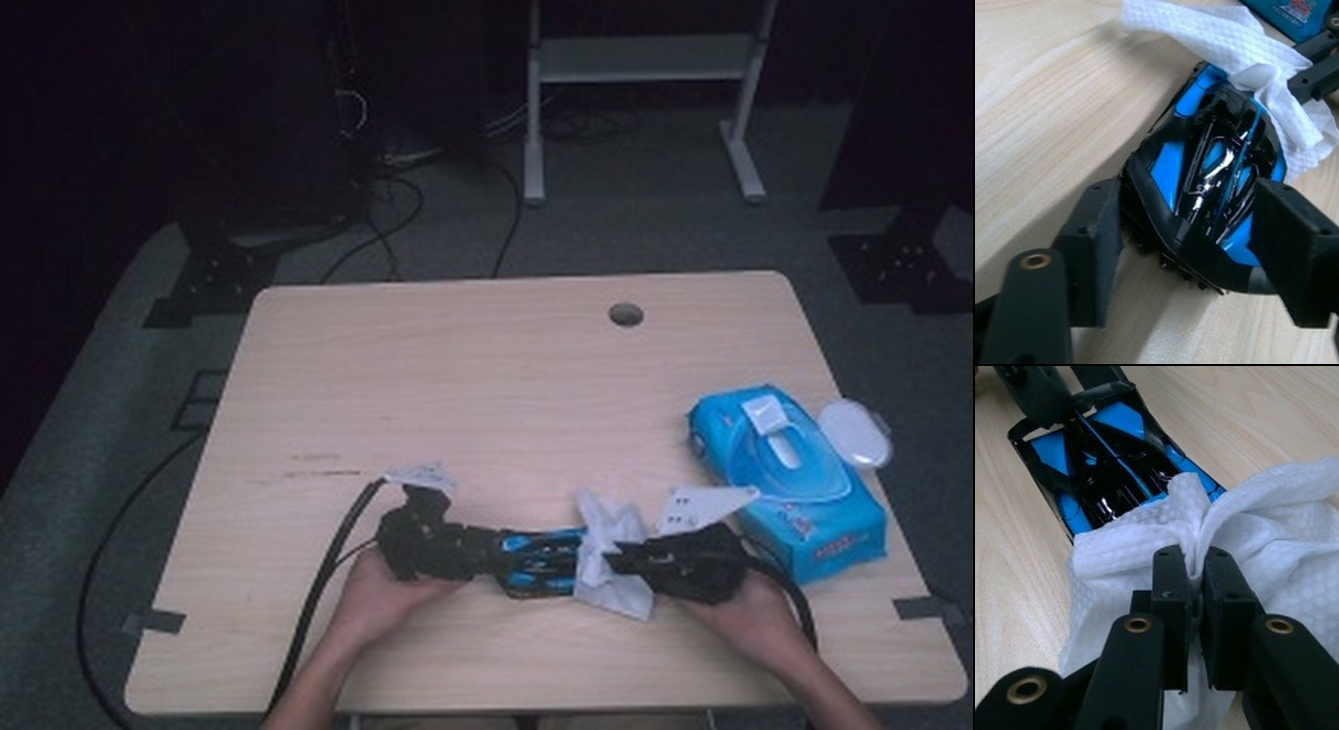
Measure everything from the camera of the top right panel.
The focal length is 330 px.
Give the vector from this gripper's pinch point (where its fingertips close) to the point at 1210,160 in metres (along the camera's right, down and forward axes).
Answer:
(0.010, -0.016, 0.010)

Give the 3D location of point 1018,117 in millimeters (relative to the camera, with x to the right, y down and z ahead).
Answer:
(-54, -25, 128)

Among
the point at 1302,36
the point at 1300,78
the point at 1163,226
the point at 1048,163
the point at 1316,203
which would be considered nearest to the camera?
the point at 1163,226

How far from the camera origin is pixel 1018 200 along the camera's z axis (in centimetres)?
11.2

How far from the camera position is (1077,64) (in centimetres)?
15.7

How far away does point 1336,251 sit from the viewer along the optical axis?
68 millimetres

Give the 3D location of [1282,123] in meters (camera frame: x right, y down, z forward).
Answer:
(0.060, -0.028, 0.157)

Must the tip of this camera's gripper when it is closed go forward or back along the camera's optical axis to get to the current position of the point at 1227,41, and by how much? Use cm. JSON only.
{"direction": "forward", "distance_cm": 4.2}

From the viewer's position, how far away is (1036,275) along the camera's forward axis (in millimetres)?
59

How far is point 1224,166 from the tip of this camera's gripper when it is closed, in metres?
0.022

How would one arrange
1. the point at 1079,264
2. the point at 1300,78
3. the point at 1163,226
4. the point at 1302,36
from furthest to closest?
1. the point at 1302,36
2. the point at 1300,78
3. the point at 1163,226
4. the point at 1079,264

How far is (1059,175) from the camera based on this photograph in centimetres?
12.4

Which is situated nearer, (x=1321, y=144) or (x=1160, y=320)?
(x=1160, y=320)

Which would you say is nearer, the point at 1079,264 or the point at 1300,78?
the point at 1079,264

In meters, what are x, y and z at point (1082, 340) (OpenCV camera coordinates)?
(-0.023, 0.049, 0.101)

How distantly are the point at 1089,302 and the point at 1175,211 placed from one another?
0.044 m

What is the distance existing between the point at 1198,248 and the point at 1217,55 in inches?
3.90

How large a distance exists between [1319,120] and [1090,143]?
0.124 meters

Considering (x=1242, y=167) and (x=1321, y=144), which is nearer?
(x=1242, y=167)

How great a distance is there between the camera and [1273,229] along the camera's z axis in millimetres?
86

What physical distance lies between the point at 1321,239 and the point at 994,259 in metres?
0.091

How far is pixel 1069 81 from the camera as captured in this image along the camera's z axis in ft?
0.490

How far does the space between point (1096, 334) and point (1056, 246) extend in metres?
0.050

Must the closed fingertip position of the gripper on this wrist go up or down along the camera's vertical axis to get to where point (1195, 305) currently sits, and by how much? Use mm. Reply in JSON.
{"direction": "down", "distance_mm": 40}

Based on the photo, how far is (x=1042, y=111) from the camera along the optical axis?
13.5 cm

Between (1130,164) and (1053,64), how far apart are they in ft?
0.268

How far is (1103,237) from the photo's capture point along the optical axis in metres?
0.074
